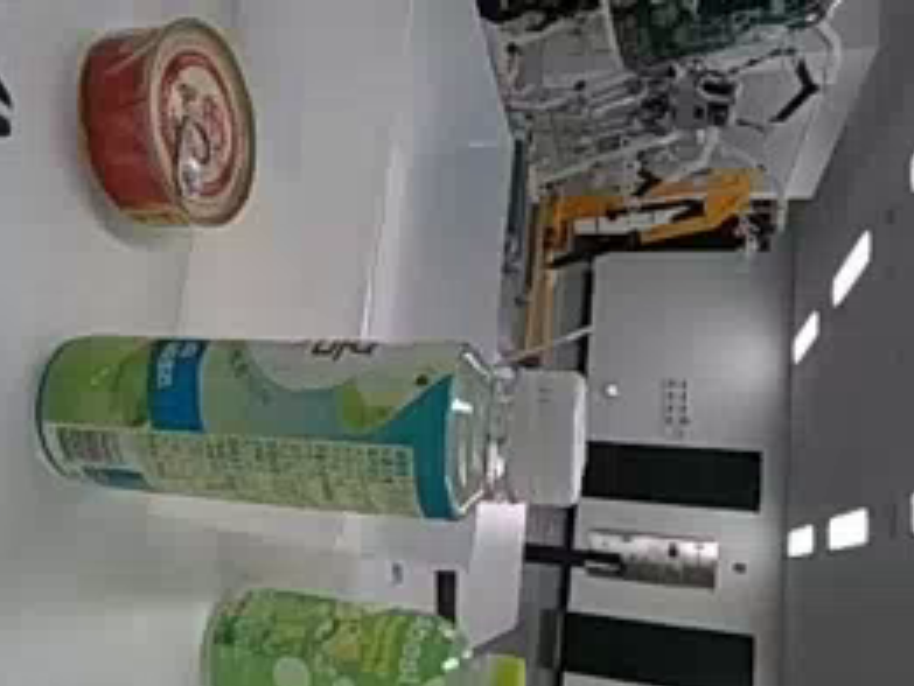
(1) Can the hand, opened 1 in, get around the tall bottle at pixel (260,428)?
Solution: no
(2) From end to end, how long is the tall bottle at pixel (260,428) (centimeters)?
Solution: 18.7 cm
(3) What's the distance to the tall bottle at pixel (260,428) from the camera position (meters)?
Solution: 0.240 m
